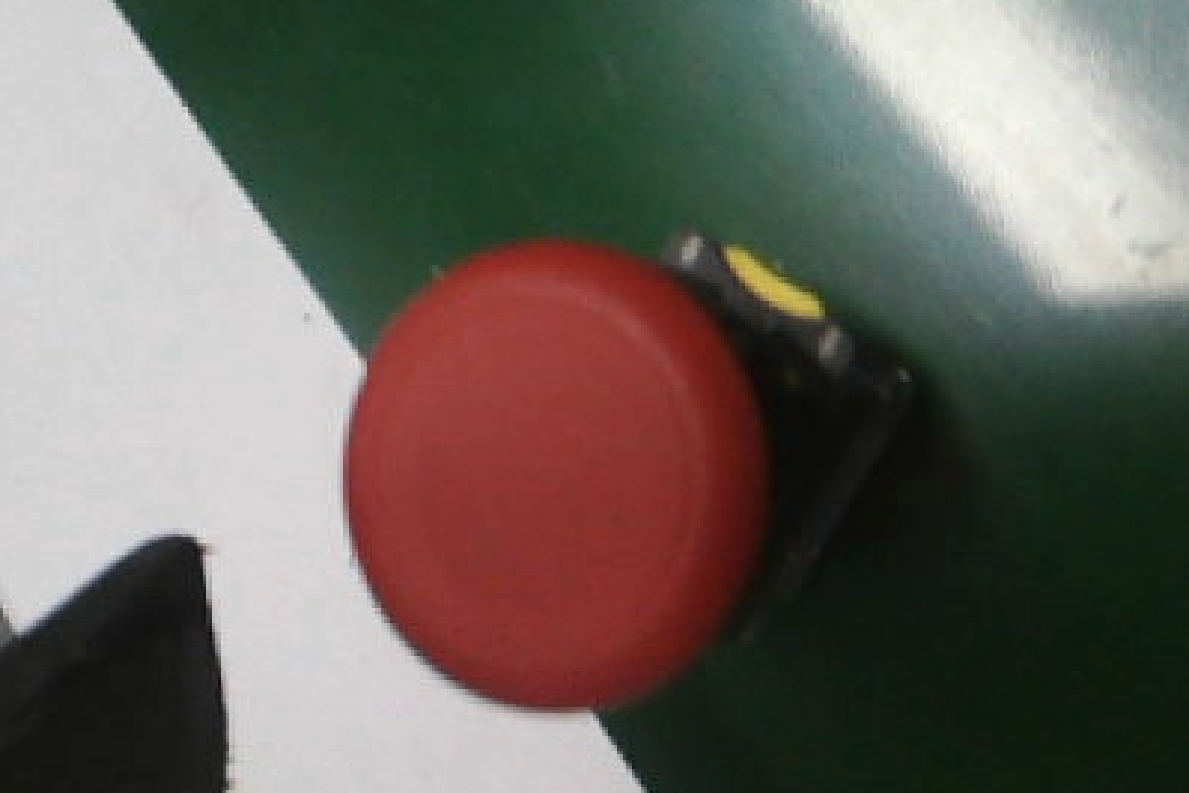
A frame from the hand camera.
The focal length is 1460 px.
I'd like to know the width of the red button at pixel 558,436. Report lengths in centimeters.
=> I'd estimate 3.5cm.
What's the depth to the red button at pixel 558,436? Report lengths in centimeters.
=> Approximately 11.8cm.
